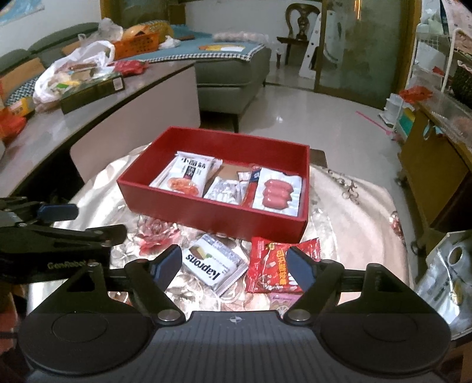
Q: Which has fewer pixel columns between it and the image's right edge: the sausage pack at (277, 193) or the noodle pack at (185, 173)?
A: the sausage pack
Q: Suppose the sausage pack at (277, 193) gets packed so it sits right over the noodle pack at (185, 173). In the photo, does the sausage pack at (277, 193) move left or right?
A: left
